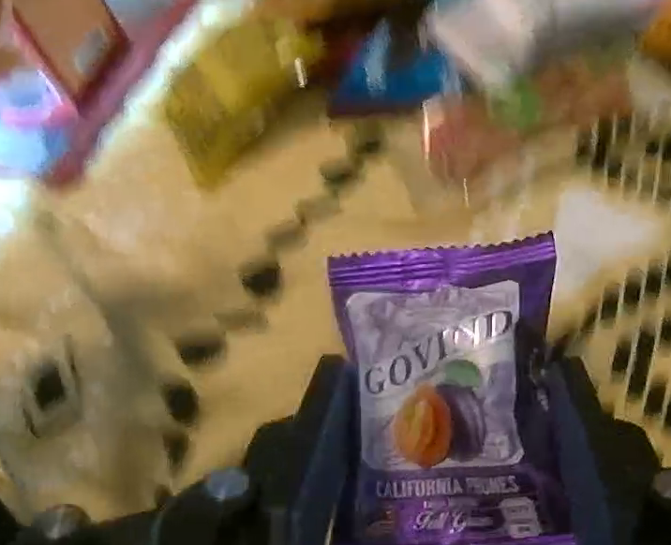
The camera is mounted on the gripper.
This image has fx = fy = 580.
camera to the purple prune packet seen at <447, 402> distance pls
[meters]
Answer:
approximately 0.108 meters
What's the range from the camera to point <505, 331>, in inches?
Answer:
approximately 4.4 inches
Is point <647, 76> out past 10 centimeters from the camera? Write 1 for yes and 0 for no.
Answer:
1
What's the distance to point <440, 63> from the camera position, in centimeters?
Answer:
approximately 20.6 centimeters
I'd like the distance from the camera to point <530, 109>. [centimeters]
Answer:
approximately 18.1 centimeters
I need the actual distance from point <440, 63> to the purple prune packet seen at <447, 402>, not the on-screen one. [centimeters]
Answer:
approximately 14.5 centimeters
